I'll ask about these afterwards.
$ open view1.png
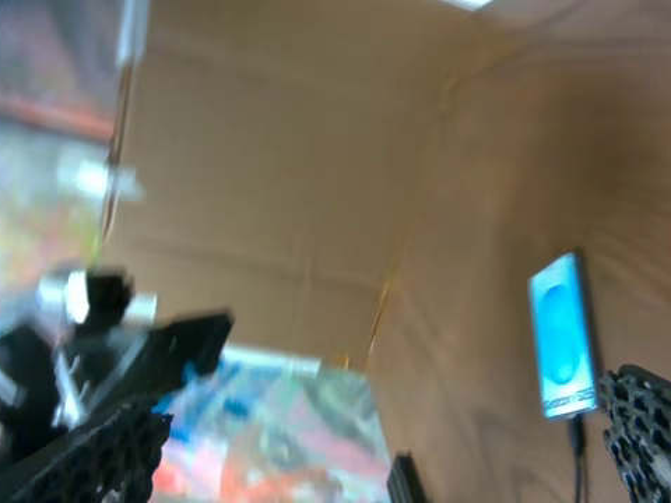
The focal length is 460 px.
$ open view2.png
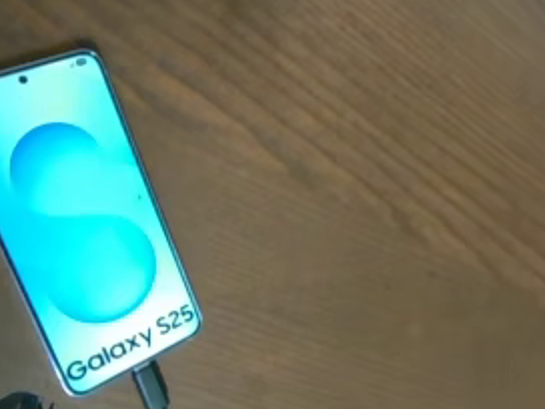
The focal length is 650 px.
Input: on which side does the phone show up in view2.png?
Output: left
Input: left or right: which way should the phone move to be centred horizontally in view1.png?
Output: left
